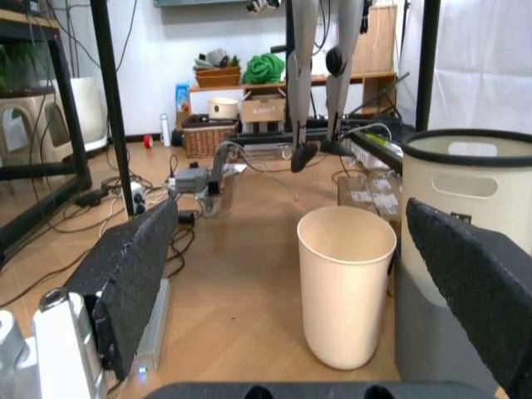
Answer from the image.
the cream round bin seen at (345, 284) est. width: 7.3 inches
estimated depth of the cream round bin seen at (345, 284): 21.8 inches
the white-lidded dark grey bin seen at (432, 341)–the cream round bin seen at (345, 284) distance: 6.7 inches
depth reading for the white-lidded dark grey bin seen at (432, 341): 19.5 inches
